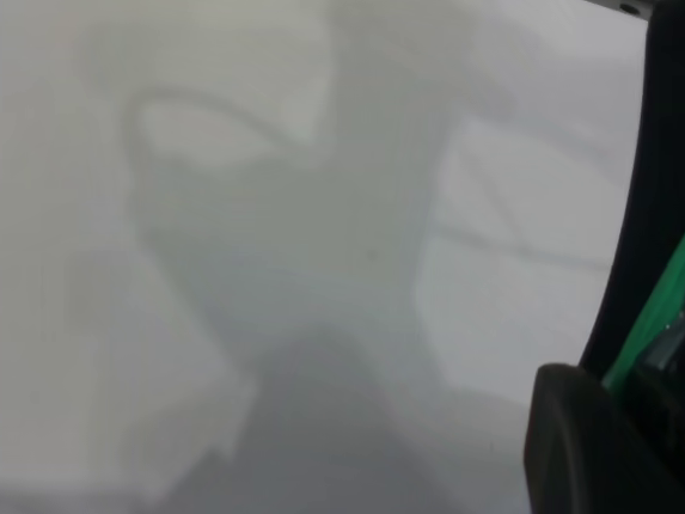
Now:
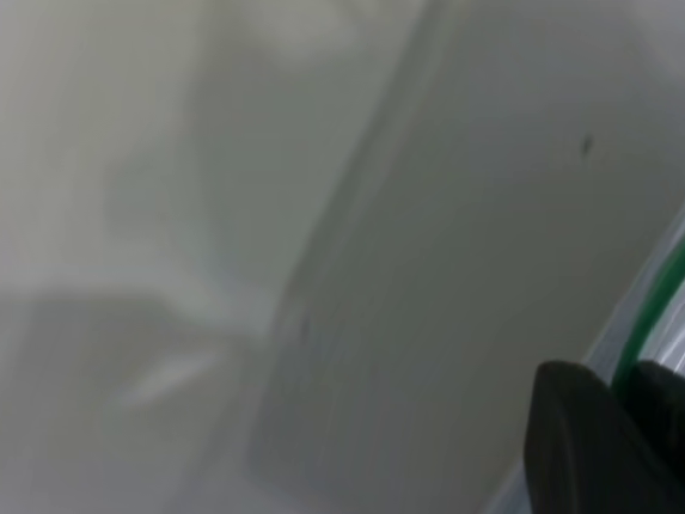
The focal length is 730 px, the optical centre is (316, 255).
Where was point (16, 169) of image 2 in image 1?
out of view
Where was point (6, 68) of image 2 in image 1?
out of view
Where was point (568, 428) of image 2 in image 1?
on the gripper
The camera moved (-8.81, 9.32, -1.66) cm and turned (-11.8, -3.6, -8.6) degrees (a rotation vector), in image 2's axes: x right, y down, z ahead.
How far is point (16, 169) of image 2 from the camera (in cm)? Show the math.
Same point in image 1: out of view, so can't triangulate
Estimated depth ≈ 21.6 cm
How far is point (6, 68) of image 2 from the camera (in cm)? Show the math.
Same point in image 1: out of view, so can't triangulate
Estimated depth ≈ 21.8 cm
